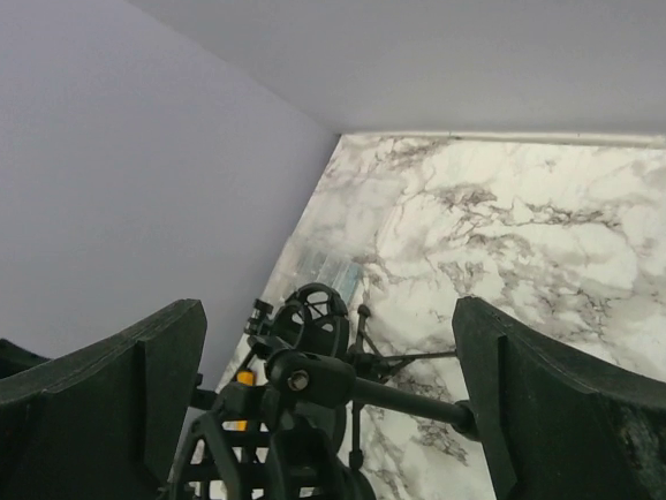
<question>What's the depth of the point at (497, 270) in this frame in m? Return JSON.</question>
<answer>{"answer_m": 0.467}</answer>
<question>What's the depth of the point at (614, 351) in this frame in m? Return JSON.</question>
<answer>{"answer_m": 0.348}</answer>
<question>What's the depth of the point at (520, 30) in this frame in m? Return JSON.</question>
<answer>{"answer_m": 0.351}</answer>
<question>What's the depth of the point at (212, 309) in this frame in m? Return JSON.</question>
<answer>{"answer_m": 0.890}</answer>
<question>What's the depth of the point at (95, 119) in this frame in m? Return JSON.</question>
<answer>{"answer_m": 0.735}</answer>
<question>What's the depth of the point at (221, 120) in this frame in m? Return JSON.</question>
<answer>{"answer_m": 0.824}</answer>
